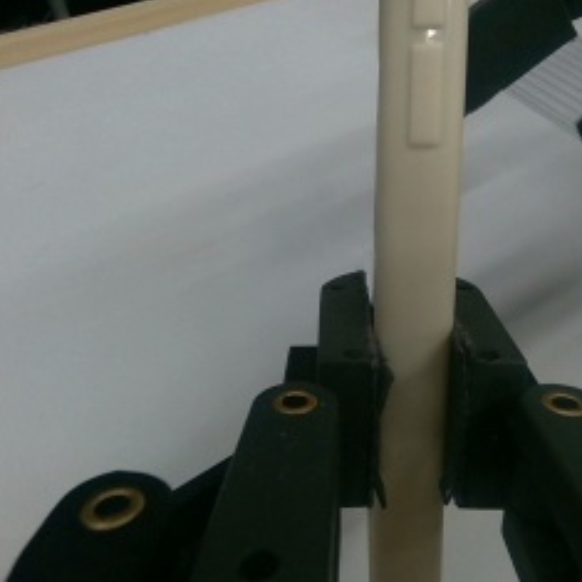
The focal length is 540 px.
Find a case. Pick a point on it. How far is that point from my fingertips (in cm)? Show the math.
Where the fingertips would meet: pixel (395, 320), depth ≈ 11.4 cm
Case: pixel (419, 211), depth ≈ 7.8 cm
Ahead = object depth − fingertip depth = 7.8 − 11.4 = -3.6 cm
Right of the fingertips ≈ 0.1 cm
Down from the fingertips ≈ -1.8 cm
Straight-line distance = √(ahead² + right² + down²) = √((-3.6)² + 0.1² + (-1.8)²) = 4.0 cm
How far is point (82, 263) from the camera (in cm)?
23.0
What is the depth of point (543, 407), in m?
0.072
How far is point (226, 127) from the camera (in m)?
0.293
